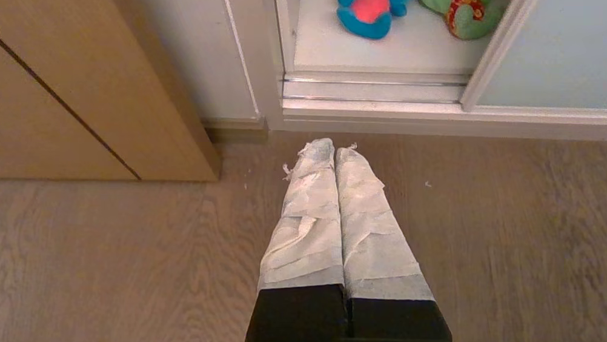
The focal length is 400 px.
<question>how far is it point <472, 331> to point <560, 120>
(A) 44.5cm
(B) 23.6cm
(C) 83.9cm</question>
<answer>(A)</answer>
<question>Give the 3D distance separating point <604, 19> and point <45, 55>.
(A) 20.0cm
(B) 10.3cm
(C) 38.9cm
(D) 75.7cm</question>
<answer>(D)</answer>
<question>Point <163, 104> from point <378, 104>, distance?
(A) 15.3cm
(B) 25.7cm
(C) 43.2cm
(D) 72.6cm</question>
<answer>(C)</answer>
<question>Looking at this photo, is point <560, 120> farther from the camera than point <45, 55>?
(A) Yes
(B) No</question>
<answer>(A)</answer>
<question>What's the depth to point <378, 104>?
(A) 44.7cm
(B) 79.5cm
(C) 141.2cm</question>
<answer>(B)</answer>
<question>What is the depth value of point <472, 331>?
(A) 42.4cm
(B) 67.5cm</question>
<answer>(B)</answer>
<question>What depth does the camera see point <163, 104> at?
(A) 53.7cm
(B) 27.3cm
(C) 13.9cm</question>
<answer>(A)</answer>
